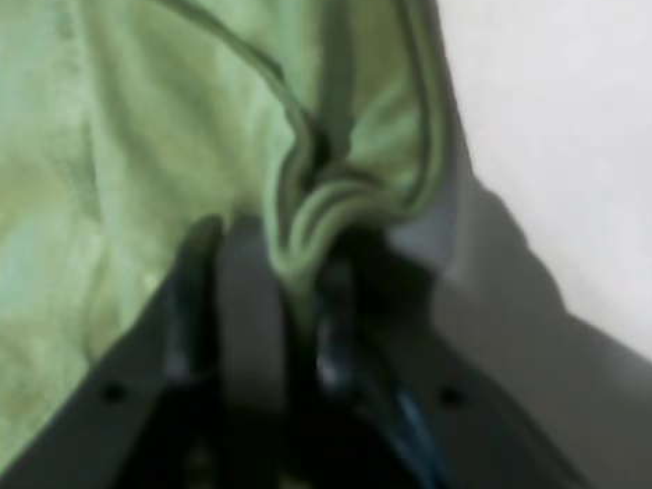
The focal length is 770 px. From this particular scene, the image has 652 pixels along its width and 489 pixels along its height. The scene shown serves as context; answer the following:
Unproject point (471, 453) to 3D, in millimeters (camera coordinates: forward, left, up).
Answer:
(71, -14, -20)

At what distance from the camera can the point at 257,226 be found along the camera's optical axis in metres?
0.111

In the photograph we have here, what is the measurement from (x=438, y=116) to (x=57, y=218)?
0.079 metres

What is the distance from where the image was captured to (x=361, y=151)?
0.103 metres

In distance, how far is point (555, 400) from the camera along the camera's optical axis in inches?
4.09

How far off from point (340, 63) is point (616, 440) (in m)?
0.061

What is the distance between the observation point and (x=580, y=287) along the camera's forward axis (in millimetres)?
99

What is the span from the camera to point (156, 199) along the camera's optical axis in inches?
4.86

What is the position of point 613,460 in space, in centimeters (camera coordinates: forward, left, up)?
(10.0, -3.8, -2.9)

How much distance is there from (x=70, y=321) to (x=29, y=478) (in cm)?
8.0

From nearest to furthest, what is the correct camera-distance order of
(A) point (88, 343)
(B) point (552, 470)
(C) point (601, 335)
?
(B) point (552, 470)
(C) point (601, 335)
(A) point (88, 343)

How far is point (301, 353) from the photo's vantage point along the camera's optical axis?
0.319 ft

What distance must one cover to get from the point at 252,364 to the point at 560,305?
0.136 ft

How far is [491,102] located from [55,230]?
8.6 cm

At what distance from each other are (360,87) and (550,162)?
0.085 ft

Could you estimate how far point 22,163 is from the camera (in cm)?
14.7

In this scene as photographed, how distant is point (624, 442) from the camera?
0.099 metres

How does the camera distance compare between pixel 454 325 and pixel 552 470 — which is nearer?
pixel 552 470

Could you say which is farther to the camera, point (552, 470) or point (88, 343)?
point (88, 343)

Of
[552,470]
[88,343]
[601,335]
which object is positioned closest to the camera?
[552,470]

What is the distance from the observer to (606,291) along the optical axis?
0.320 feet

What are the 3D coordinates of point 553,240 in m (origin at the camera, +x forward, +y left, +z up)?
(0.101, -0.029, 0.000)
